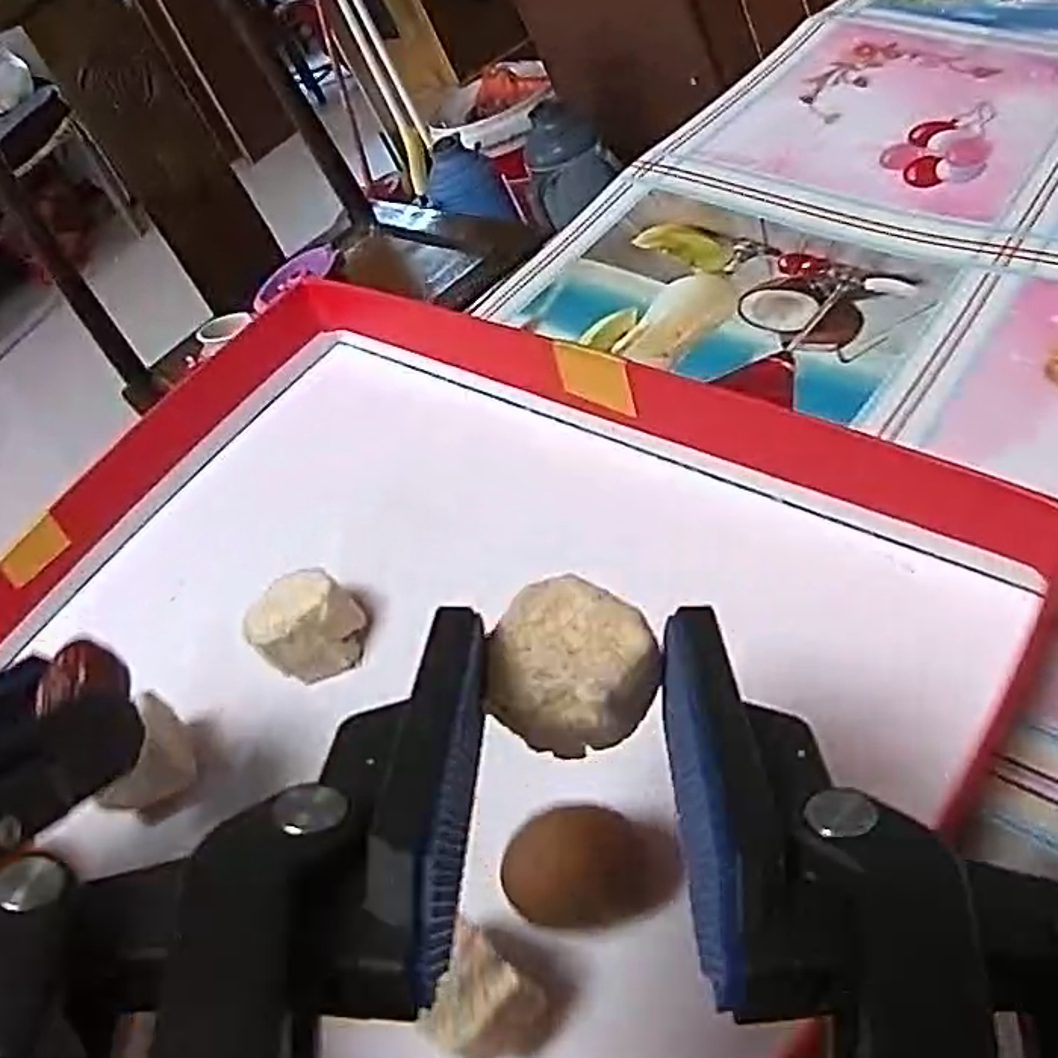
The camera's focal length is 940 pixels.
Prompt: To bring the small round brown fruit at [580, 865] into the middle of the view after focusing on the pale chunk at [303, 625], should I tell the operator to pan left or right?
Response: Right

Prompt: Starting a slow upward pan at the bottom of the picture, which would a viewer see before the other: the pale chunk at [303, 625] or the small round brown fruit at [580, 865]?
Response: The small round brown fruit

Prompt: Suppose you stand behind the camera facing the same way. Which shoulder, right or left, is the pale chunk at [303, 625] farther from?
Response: Right

